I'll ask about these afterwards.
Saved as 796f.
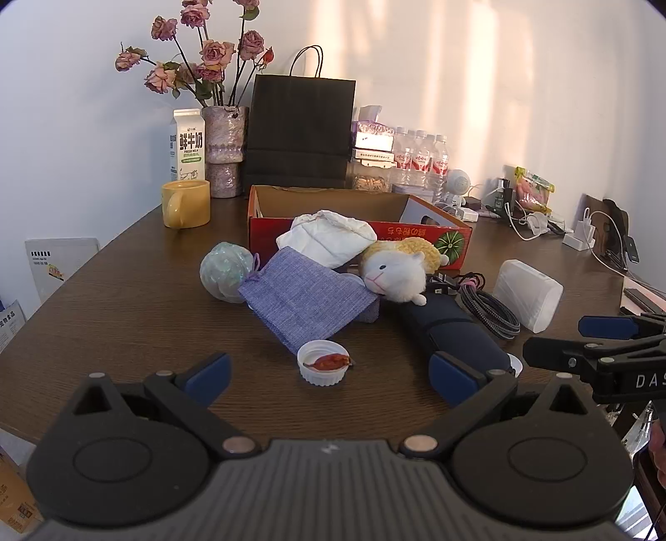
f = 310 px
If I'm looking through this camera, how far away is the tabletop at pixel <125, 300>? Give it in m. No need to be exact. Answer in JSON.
{"value_m": 0.30}
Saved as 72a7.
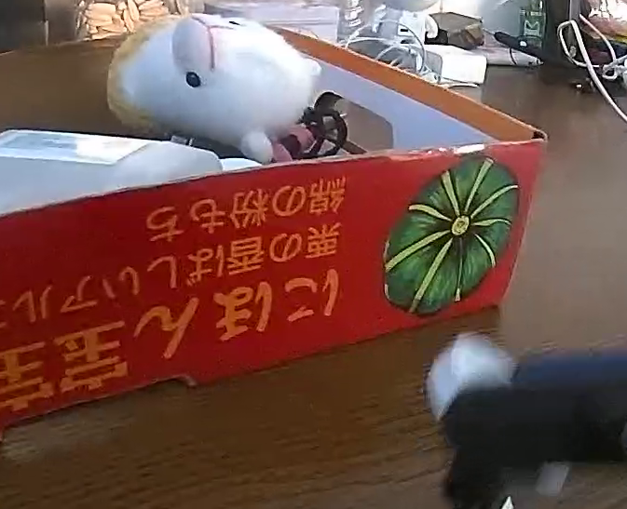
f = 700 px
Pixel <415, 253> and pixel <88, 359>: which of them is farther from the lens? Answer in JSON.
{"value": "pixel <415, 253>"}
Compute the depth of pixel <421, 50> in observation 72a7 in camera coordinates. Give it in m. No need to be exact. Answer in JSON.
{"value_m": 0.62}
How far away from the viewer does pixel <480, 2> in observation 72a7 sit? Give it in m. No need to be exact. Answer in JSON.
{"value_m": 0.79}
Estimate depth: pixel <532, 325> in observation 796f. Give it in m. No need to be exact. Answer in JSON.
{"value_m": 0.32}
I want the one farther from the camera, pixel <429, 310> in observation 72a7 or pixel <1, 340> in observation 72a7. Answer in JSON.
{"value": "pixel <429, 310> in observation 72a7"}
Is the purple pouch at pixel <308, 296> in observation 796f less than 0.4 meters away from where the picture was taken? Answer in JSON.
{"value": true}
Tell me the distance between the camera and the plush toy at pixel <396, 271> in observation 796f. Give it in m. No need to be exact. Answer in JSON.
{"value_m": 0.30}
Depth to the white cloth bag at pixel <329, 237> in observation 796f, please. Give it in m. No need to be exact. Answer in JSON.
{"value_m": 0.36}
